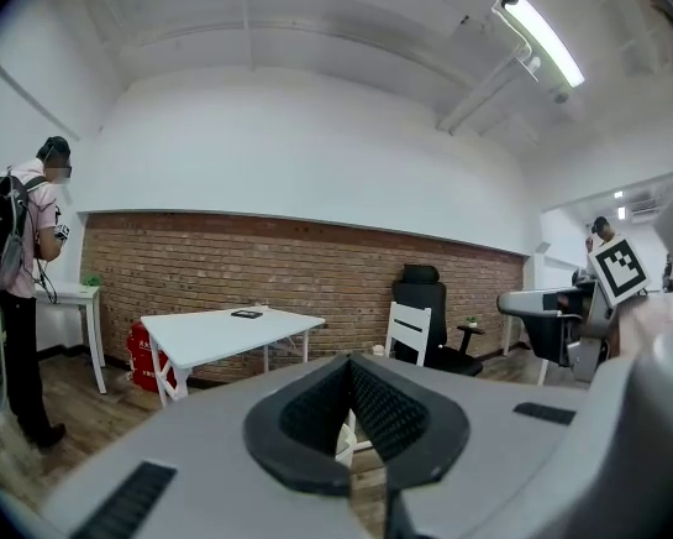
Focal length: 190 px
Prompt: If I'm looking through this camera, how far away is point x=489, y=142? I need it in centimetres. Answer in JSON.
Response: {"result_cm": 185.7}

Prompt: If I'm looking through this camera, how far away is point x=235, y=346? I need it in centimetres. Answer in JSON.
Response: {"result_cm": 58.9}

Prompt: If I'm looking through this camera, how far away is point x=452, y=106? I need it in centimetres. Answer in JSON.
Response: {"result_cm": 155.5}

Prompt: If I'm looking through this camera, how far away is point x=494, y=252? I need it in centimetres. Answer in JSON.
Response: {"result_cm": 193.0}

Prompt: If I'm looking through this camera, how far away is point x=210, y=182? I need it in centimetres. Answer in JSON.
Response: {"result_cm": 117.2}

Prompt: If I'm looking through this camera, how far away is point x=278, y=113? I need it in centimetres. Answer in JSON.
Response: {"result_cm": 127.5}

